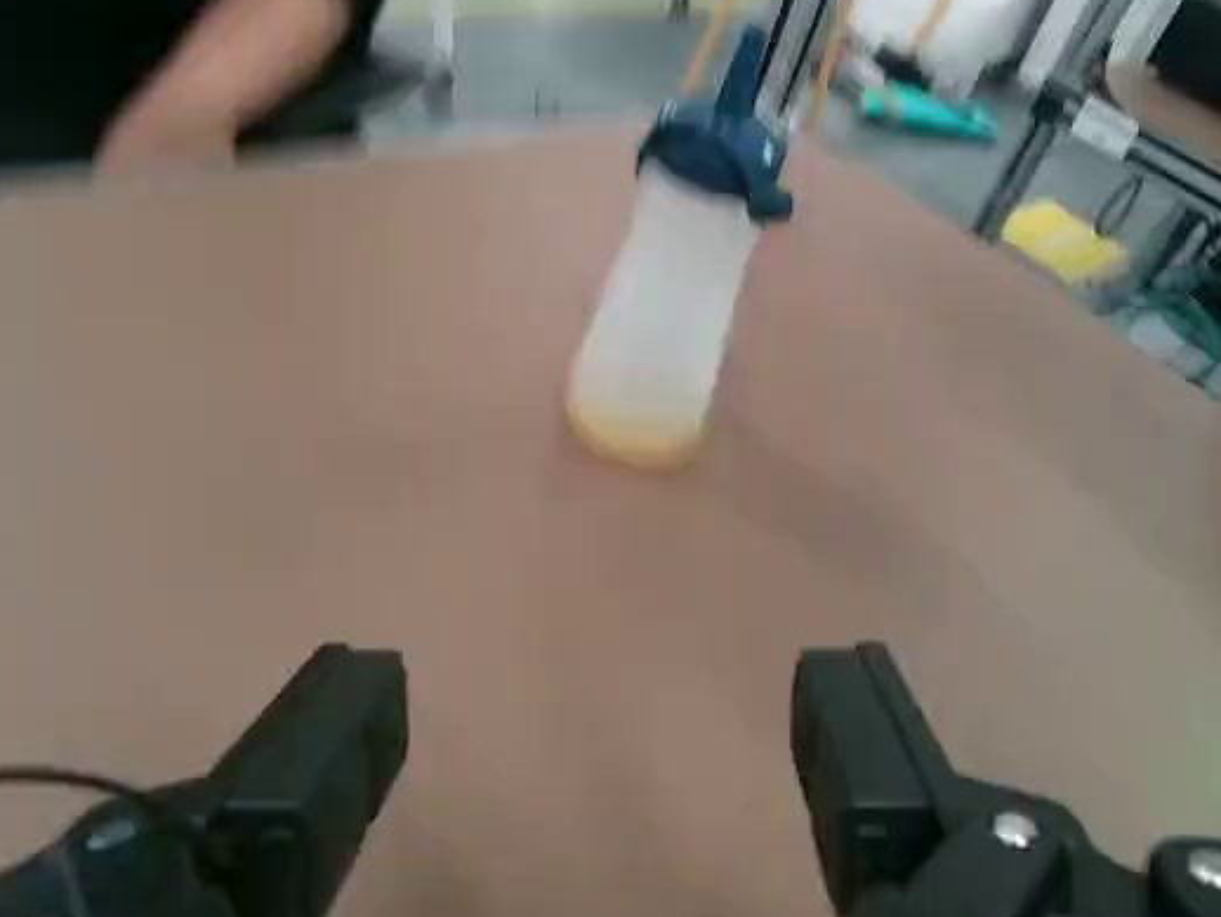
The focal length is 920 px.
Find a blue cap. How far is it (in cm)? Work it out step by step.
Pixel: (708, 144)
Opposite edges: (640, 150), (760, 124)
Size in the image = √((760 - 640)² + (150 - 124)²) = 123 px
Real size ≈ 4.6 cm
Depth = focal length × real size / size in the image = 920 × 4.6 / 123 = 34.4 cm
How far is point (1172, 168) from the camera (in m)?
1.17
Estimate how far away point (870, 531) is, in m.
0.44
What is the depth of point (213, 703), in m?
0.29
